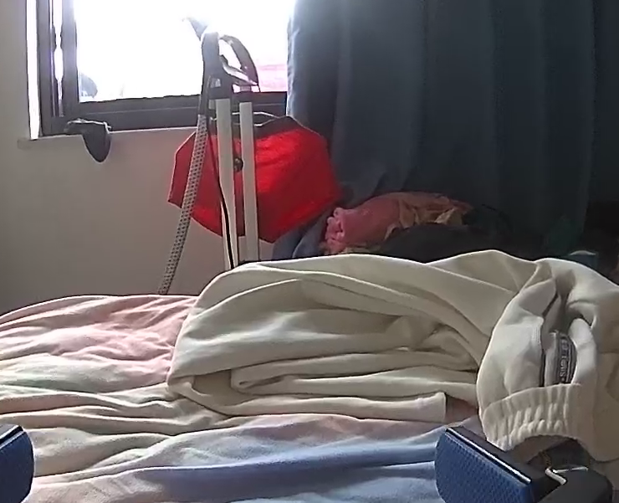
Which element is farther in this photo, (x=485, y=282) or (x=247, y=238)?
(x=247, y=238)

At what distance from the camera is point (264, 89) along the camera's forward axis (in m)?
1.850

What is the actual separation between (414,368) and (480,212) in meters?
1.220

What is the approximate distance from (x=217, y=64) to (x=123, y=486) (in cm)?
100.5

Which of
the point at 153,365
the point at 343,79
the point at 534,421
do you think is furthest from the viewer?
the point at 343,79

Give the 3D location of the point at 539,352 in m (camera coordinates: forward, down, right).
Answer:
(0.456, 0.075, 0.178)

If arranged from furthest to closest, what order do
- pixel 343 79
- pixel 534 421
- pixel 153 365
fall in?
pixel 343 79
pixel 153 365
pixel 534 421

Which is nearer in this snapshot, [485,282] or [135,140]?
[485,282]

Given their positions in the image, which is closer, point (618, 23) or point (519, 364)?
point (519, 364)

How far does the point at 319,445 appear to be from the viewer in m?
0.496

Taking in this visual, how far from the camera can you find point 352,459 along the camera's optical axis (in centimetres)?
45.7

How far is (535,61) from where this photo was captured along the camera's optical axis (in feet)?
5.898

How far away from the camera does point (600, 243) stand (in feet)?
4.961

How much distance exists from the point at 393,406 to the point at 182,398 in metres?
0.196

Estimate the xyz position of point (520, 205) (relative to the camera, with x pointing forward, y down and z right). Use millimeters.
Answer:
(1884, -147, 664)

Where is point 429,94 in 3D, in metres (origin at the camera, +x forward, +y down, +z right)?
(1.797, -0.465, 0.361)

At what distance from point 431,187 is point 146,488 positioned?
1.563m

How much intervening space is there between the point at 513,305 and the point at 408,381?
0.119 m

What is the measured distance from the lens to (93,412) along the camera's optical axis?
1.704ft

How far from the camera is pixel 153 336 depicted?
0.690m

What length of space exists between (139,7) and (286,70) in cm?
54.0

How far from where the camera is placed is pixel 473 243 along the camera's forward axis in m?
1.350

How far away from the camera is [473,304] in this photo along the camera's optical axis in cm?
62.4
